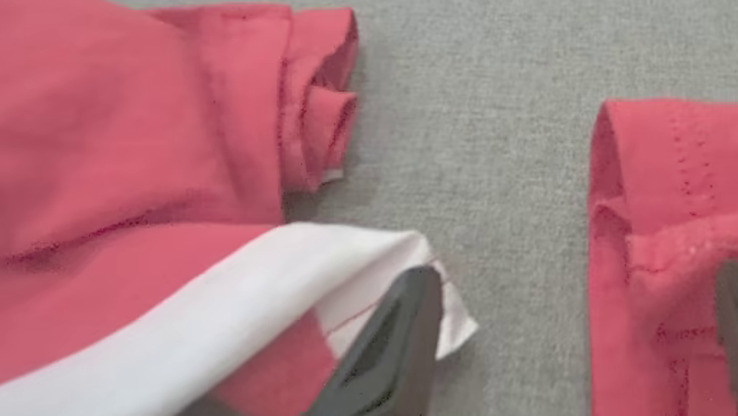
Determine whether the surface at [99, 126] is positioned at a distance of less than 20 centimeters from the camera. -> yes
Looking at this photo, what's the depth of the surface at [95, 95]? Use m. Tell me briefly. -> The surface at [95, 95] is at a depth of 0.160 meters.
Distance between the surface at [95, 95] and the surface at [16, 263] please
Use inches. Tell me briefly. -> Measured in 3D, the distance from the surface at [95, 95] to the surface at [16, 263] is 1.4 inches.
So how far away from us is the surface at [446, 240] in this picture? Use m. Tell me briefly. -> The z-distance from the camera to the surface at [446, 240] is 0.164 meters.
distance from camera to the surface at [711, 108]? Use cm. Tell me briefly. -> In this image, the depth of the surface at [711, 108] is roughly 13.8 centimeters.
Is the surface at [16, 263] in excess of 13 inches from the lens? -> no
